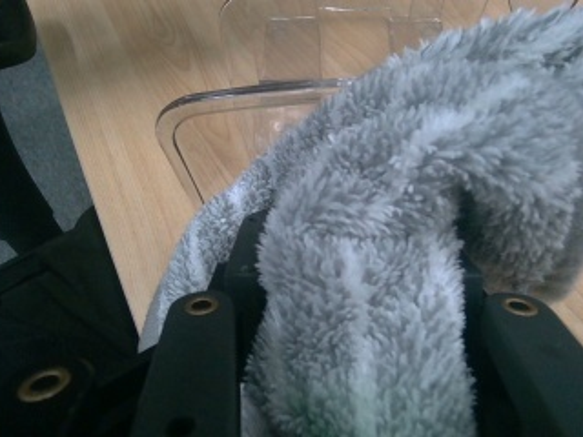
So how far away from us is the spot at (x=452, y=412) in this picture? roughly 6.5 cm
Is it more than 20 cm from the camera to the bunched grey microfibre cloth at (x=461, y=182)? no
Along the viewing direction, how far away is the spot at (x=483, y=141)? roughly 7.6 cm
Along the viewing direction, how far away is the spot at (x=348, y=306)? roughly 7.0 cm
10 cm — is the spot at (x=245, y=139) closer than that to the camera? no
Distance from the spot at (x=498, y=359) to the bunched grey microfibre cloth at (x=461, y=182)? roughly 3.3 cm
